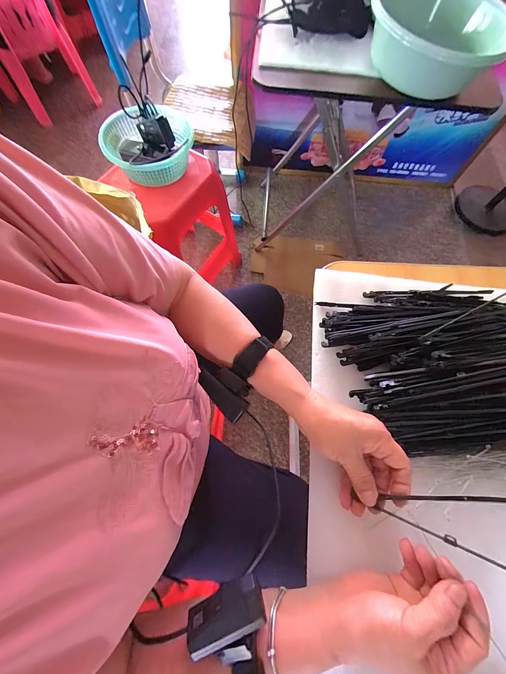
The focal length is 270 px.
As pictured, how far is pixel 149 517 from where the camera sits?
21.7 cm

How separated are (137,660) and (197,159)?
1.018 meters

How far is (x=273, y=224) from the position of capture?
133.7 centimetres

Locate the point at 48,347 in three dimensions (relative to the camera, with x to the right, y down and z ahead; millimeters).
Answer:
(-125, 7, 164)

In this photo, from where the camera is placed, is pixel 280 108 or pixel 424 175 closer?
pixel 280 108

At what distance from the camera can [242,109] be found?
97.3 centimetres

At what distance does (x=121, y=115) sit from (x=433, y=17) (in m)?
0.775

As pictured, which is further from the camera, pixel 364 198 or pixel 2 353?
pixel 364 198

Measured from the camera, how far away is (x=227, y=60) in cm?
153.1

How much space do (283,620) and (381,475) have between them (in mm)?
162

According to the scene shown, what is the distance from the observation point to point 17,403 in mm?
154

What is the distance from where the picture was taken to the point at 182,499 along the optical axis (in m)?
0.245

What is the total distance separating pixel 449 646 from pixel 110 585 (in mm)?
271

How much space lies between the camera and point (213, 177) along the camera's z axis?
0.781 metres

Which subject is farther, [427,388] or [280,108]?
[280,108]

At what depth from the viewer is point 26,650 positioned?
0.486ft

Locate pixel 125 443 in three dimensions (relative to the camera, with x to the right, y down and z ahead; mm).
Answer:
(-97, 81, 207)

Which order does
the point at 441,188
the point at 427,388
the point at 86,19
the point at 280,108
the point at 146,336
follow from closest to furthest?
the point at 146,336 < the point at 427,388 < the point at 280,108 < the point at 441,188 < the point at 86,19

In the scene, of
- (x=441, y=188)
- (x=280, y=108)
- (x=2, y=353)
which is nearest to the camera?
(x=2, y=353)

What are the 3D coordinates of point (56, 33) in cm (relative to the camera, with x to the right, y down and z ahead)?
(-105.1, -162.1, 141.6)

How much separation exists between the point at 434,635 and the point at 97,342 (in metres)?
0.343

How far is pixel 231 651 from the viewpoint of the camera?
0.237 m

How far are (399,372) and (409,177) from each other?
151.5cm
